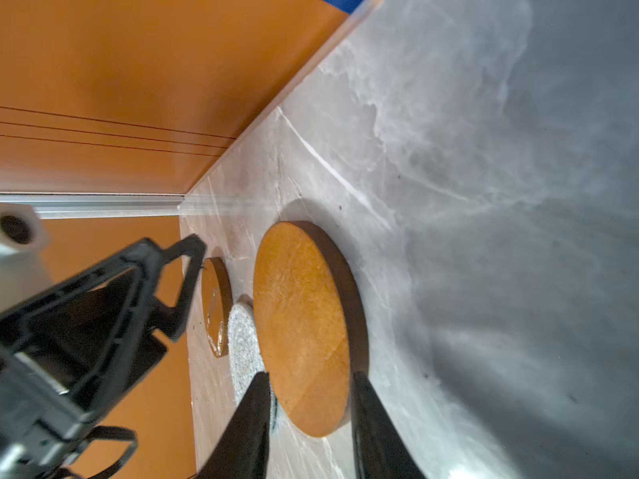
The spot at <72, 227> or the spot at <268, 340>, farther from camera? -> The more distant is the spot at <72, 227>.
How far into the scene is the spot at <187, 443>, counting from the camera? -> It's about 0.647 metres away.
What's the depth of the spot at <183, 113> in this frame? -> Looks like 0.241 metres.
Where along the depth axis is the spot at <205, 414>, counting from the camera? -> The camera is 0.463 metres from the spot at <205, 414>.
